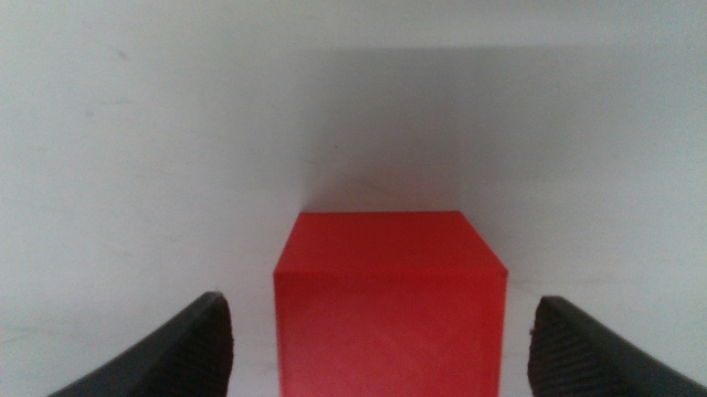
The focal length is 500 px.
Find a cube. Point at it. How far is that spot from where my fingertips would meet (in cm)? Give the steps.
Where the fingertips would meet: at (376, 335), depth ≈ 11.9 cm
Cube: at (387, 300), depth ≈ 10.2 cm
Ahead = object depth - fingertip depth = 10.2 - 11.9 = -1.7 cm
Right of the fingertips ≈ 0.1 cm
Down from the fingertips ≈ -1.2 cm
Distance = √(ahead² + right² + down²) = √((-1.7)² + 0.1² + (-1.2)²) = 2.1 cm
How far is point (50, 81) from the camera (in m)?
0.135
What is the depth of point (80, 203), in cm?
14.3
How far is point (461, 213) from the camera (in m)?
0.145
